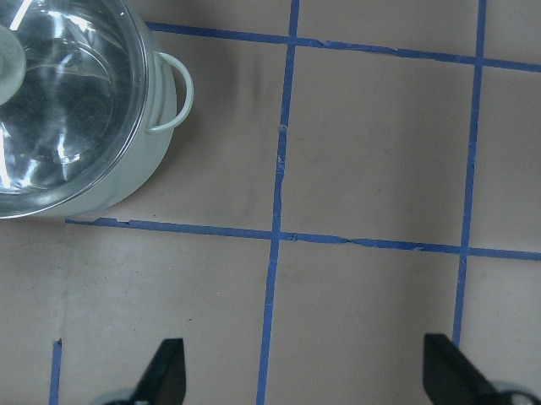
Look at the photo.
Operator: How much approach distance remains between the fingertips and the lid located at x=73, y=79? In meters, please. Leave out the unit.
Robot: 0.232
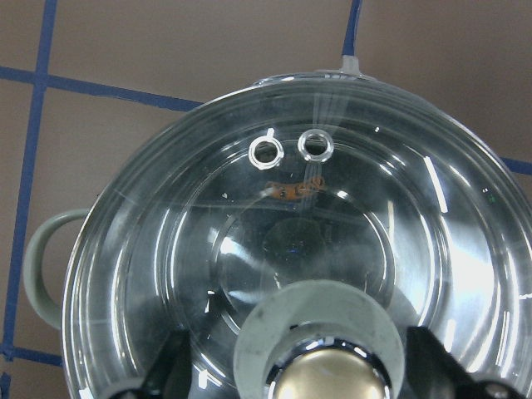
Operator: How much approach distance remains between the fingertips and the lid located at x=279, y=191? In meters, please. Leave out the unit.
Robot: 0.075
